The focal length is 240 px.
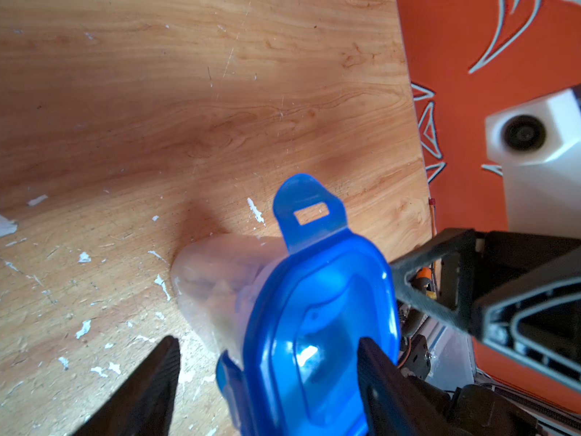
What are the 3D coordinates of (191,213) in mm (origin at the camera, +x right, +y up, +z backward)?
(-84, 4, -201)

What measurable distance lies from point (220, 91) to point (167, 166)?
0.084 m

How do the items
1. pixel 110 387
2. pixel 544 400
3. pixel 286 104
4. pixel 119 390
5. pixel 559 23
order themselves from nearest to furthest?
pixel 119 390
pixel 110 387
pixel 286 104
pixel 559 23
pixel 544 400

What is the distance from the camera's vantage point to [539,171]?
0.520 ft

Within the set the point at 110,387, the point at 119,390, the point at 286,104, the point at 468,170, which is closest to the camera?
the point at 119,390

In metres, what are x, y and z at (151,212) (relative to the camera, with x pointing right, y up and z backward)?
(-0.108, 0.004, -0.181)

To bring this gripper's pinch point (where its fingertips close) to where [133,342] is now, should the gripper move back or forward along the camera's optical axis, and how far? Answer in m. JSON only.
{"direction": "forward", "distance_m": 0.077}

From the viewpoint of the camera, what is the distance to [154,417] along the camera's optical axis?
7.8 cm

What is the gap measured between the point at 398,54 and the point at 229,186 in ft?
1.276

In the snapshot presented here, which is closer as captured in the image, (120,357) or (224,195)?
(120,357)

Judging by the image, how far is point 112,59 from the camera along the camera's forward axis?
164 mm

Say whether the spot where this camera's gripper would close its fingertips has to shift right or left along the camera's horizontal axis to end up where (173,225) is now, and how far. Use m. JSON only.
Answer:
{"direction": "left", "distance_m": 0.088}

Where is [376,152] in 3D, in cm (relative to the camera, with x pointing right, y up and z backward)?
(12.6, 9.3, -37.5)

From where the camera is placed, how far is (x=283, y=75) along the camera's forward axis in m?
0.265

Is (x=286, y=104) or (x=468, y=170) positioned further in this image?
(x=468, y=170)

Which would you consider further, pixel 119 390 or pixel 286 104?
pixel 286 104

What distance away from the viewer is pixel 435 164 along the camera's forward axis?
0.548m

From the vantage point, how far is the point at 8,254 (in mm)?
132

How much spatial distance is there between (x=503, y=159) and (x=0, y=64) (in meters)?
0.307

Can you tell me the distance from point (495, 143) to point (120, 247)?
25.5 centimetres

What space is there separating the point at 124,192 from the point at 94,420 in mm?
149

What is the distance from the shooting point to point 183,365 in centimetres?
19.7

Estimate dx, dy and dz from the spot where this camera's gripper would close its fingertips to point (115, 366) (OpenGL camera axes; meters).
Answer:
(-0.117, -0.051, -0.071)

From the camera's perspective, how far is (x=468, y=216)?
538mm

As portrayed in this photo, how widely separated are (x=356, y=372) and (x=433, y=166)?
0.548 meters

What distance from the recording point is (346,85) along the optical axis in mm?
334

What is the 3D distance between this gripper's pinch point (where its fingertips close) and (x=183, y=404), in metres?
0.160
